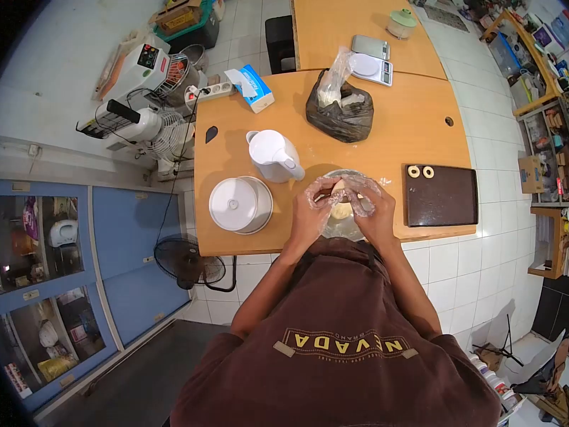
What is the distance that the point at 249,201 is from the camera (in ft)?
2.202

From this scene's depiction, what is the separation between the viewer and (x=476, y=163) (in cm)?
126.1

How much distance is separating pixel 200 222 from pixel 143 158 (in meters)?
1.155

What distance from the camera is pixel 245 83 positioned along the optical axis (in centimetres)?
69.8

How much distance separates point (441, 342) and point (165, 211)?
1355 mm

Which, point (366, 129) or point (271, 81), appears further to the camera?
point (271, 81)

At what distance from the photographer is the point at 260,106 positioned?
76.4cm

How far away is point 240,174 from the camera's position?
0.807 meters

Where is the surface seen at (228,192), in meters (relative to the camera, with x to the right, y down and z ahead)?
(-0.178, -0.067, 0.682)

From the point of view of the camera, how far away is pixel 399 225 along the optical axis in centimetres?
73.4

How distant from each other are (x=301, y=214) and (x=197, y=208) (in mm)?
591

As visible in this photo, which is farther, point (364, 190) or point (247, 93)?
point (247, 93)

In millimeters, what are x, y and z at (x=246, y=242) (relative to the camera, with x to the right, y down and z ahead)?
(-146, 107, 817)

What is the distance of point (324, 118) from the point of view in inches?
26.81

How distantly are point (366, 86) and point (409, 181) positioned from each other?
1.355 ft

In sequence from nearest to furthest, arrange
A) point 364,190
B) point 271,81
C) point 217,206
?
point 364,190 → point 217,206 → point 271,81

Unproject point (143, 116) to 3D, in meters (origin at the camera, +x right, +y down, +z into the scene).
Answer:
(-0.748, -0.506, 0.889)

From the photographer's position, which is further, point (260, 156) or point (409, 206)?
point (409, 206)

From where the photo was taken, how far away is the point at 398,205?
0.739 metres

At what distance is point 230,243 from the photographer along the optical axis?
0.819 m

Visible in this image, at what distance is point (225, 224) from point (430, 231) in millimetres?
749

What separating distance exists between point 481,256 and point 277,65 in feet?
7.092

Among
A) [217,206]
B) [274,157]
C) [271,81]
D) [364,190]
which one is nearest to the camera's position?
[364,190]
